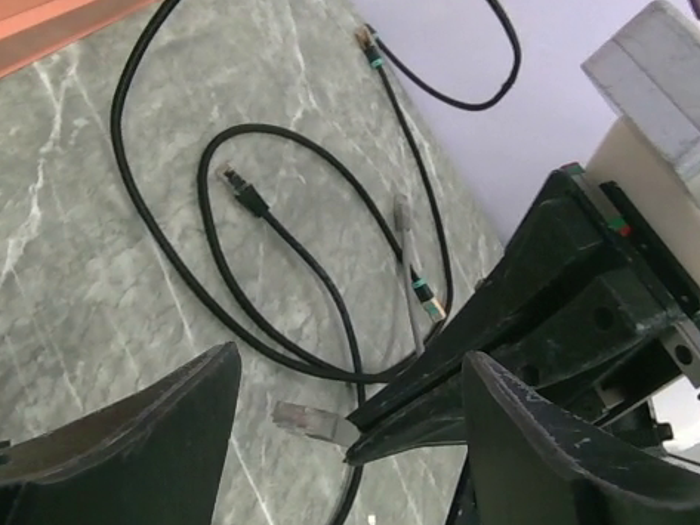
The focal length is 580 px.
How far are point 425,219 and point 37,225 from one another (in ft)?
1.260

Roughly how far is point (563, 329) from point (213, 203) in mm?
274

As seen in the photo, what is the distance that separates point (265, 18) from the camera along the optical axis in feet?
1.676

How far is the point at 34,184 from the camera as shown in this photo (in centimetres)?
30.4

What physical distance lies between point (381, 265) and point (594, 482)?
1.462 ft

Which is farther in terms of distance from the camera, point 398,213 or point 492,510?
point 398,213

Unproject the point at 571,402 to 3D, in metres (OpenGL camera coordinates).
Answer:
(0.078, -0.049, -0.197)

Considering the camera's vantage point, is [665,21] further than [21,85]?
No

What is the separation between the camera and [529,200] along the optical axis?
734 mm

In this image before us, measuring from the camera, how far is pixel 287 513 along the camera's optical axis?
0.345 meters

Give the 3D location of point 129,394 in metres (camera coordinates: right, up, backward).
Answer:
(-0.114, -0.068, -0.300)

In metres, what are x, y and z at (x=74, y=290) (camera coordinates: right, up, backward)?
(-0.140, -0.015, -0.299)

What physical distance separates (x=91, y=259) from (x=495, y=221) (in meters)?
0.564

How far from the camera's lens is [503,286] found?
18.9cm

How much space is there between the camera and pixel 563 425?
0.092 meters

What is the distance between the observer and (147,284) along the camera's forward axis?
0.332 meters

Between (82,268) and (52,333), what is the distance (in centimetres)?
3.9

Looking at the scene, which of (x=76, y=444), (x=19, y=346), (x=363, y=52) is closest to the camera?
(x=76, y=444)

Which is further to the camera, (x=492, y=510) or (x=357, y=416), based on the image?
(x=357, y=416)

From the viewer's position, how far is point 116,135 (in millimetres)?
347

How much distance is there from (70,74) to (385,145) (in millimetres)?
316

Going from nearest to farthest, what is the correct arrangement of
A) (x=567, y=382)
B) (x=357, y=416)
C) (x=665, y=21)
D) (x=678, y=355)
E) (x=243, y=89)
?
1. (x=665, y=21)
2. (x=678, y=355)
3. (x=567, y=382)
4. (x=357, y=416)
5. (x=243, y=89)

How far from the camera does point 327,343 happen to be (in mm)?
424
